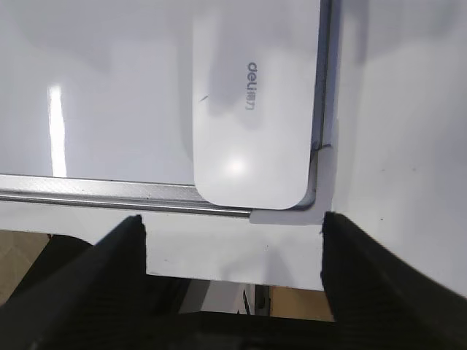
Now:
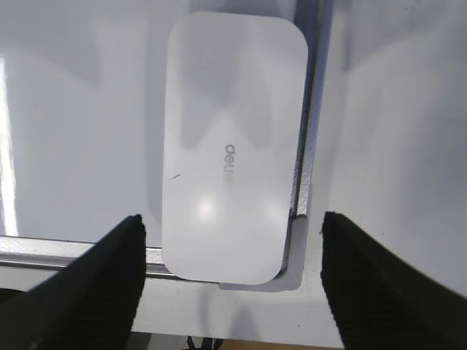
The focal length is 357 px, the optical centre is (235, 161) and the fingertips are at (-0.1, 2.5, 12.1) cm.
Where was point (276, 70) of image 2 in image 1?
out of view
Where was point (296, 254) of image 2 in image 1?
[324, 186]
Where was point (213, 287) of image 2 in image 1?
[244, 223]
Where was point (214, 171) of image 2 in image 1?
[238, 90]
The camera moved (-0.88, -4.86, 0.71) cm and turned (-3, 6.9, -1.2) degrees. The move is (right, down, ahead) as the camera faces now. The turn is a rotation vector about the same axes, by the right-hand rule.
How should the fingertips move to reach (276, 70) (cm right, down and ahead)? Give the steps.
In image 1: out of view, so can't triangulate
Depth ≈ 15.5 cm
Right of the camera = (x - centre x) × depth / focal length = (276 - 235) × 15.5 / 357 = 1.8 cm
Down from the camera = (y - centre y) × depth / focal length = (70 - 161) × 15.5 / 357 = -4.0 cm
Offset = (right, down, depth) - fingertips = (1.8, -4.0, 15.5) - (-0.1, 2.5, 12.1) = (1.9, -6.5, 3.4) cm
Between the fingers? no
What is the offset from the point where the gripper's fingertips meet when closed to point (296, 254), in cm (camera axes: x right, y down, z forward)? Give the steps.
In image 1: (324, 186)
Lens distortion: small
With the camera's turn undone = (324, 186) rotated by (3, -6.9, 1.2) degrees = (279, 168)
Shift in y = 168 - 254 = -86 px
Pixels from centre = 168 - 161 = 7 px
Depth = (focal length × move down - pixels from centre × move ahead) / shift = (357 × (-4.86) - 7 × 0.71) / (-86) = (-1735.02 - 4.97) / (-86) = -1739.99 / (-86) = 20.2 cm
Right of the camera = (x - centre x) × depth / focal length = (296 - 235) × 20.2 / 357 = 3.5 cm
Down from the camera = (y - centre y) × depth / focal length = (254 - 161) × 20.2 / 357 = 5.3 cm
Offset = (right, down, depth) - fingertips = (3.5, 5.3, 20.2) - (-0.1, 2.5, 12.1) = (3.6, 2.8, 8.1) cm
Between the fingers? no
